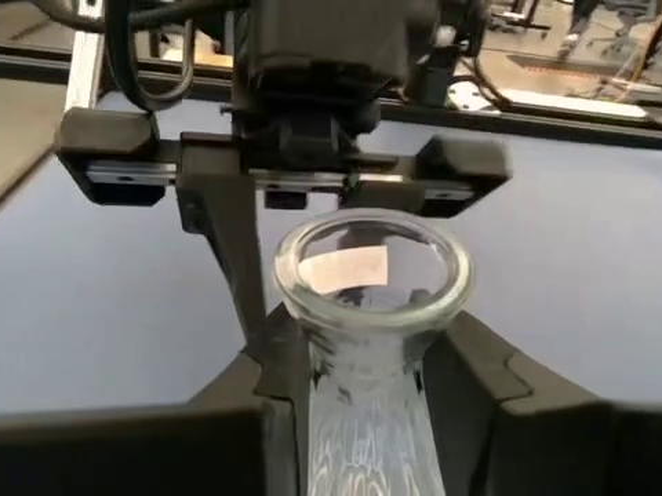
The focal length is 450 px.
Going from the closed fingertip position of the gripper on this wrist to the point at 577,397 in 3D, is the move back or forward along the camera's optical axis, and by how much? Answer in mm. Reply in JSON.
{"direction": "back", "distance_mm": 47}

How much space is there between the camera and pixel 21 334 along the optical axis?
0.734ft

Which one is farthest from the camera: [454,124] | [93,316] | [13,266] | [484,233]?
[454,124]

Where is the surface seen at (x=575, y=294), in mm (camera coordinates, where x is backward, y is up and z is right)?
(-319, -32, 171)

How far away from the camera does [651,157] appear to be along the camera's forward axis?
21.95 inches

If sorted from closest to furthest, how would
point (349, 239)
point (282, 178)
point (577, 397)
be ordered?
point (577, 397) < point (349, 239) < point (282, 178)

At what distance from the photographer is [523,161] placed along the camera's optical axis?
492 millimetres

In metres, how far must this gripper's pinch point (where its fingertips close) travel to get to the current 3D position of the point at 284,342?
0.03

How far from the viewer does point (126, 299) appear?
9.98 inches

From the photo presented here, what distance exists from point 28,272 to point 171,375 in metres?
0.12

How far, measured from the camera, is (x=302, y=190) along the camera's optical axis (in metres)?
0.19

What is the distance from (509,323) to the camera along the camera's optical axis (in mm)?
286

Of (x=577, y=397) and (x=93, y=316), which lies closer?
(x=577, y=397)

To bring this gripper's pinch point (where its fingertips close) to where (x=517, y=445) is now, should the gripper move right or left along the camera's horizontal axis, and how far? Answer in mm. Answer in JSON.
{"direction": "right", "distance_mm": 18}

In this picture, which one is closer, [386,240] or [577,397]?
[577,397]

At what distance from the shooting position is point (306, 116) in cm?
16.8

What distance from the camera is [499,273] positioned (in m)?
0.33

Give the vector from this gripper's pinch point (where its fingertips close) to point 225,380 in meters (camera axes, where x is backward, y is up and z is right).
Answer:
(0.043, -0.002, -0.022)

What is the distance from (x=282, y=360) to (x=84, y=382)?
181mm

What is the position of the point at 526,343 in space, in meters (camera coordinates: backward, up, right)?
(-0.274, -0.058, 0.117)

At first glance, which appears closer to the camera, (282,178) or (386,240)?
(386,240)

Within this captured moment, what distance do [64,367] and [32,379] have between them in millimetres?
14

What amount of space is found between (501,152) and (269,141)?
9.8 cm

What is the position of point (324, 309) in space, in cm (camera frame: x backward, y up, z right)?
(-8.5, -1.2, -0.1)

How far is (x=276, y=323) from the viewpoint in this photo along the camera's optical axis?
89 mm

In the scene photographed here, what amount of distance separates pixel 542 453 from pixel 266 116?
0.470 feet

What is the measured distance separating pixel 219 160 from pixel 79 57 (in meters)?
0.37
